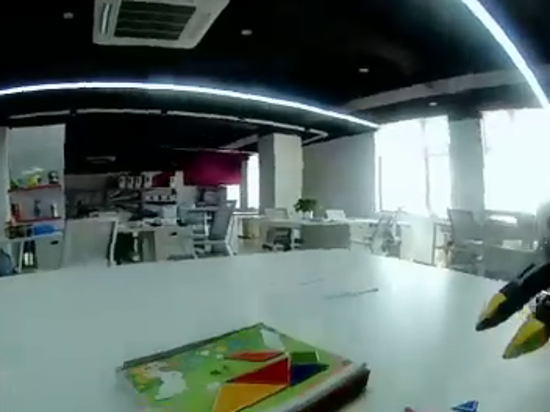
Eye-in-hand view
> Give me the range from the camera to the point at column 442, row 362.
Its depth is about 0.362m.
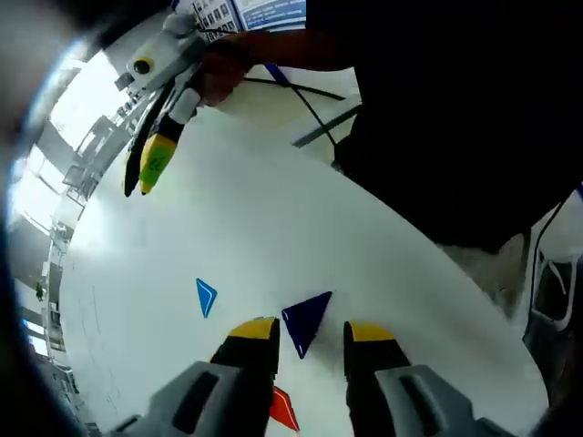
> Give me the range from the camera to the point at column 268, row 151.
Its depth is about 0.215m.
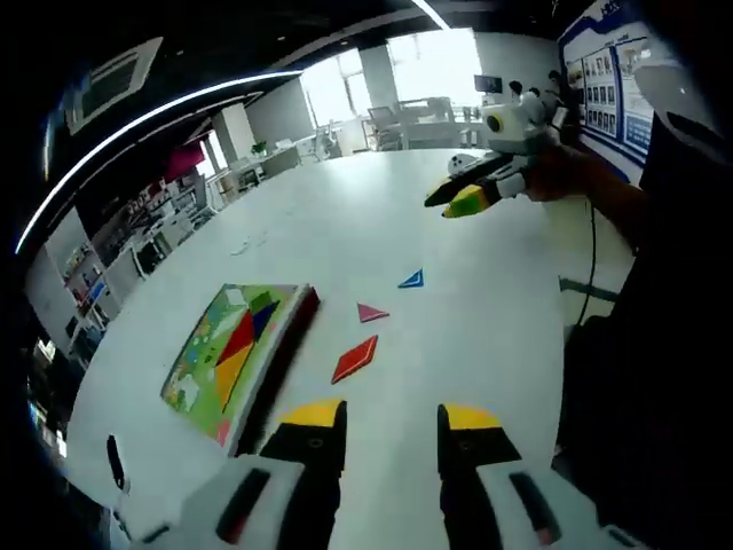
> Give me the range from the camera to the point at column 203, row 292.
Its depth is about 0.385m.
